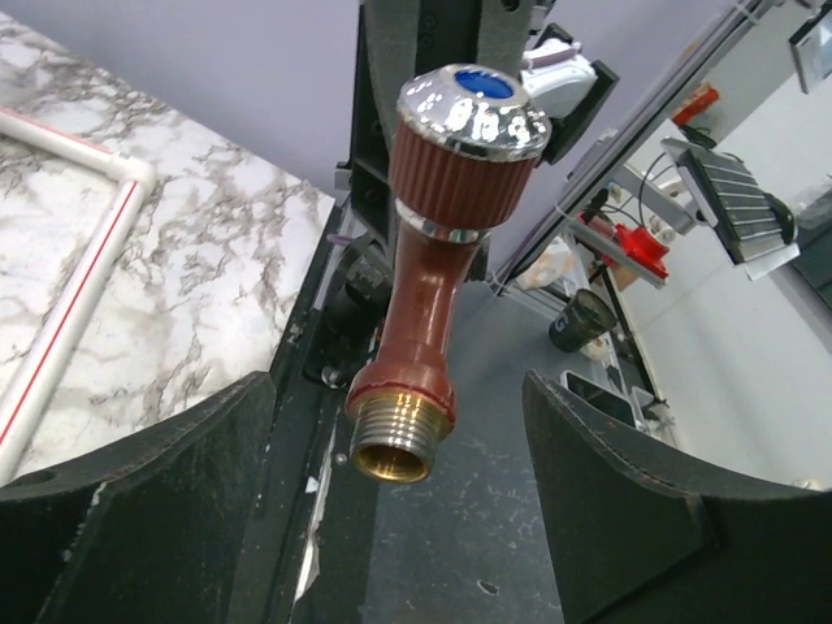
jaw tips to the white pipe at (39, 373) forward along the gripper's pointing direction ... 137mm
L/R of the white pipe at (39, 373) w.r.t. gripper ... left
